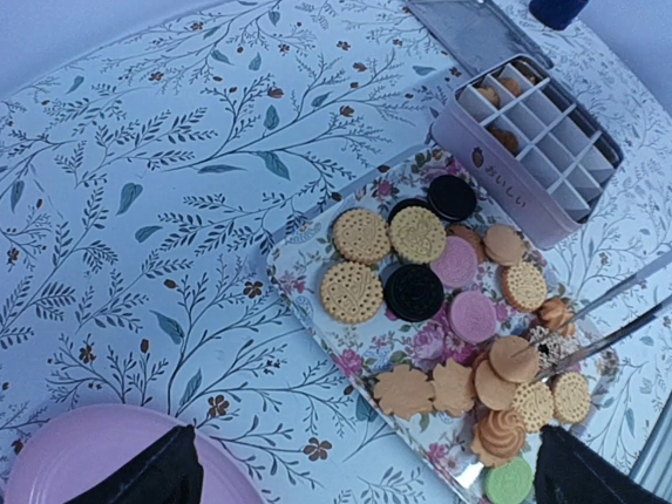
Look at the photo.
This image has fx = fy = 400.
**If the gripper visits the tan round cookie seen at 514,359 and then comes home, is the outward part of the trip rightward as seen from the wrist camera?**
yes

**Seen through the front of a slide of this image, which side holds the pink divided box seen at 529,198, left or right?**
right

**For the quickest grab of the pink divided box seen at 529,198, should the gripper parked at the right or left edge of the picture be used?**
right

